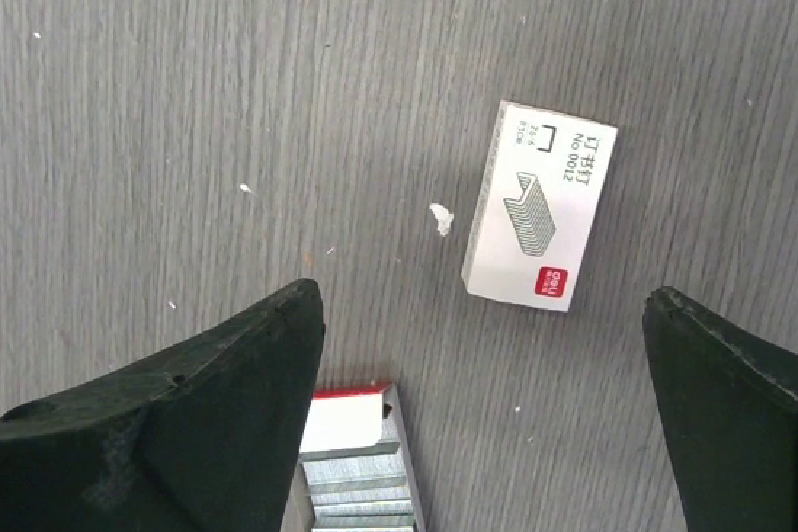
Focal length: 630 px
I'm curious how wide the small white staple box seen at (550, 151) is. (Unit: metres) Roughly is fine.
Approx. 0.03 m
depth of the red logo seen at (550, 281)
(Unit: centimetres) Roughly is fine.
Approx. 18 cm
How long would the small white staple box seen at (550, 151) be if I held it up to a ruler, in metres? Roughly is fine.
Approx. 0.05 m
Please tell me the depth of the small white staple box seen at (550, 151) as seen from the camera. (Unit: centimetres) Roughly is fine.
Approx. 17 cm
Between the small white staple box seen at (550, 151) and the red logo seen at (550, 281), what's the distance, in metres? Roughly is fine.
Approx. 0.04 m
